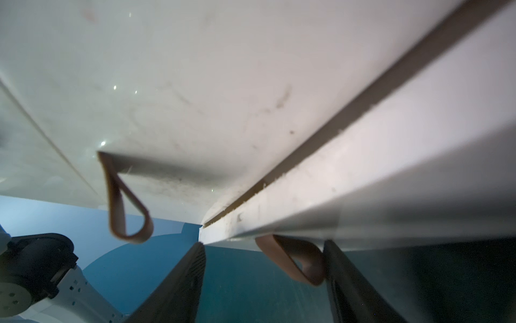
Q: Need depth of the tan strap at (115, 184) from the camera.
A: 6.3 centimetres
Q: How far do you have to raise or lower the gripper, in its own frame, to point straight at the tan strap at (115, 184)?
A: 5.1 centimetres up
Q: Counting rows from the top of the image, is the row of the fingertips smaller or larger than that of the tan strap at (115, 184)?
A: larger
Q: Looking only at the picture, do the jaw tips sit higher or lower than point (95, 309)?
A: higher
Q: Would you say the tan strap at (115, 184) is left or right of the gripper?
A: left
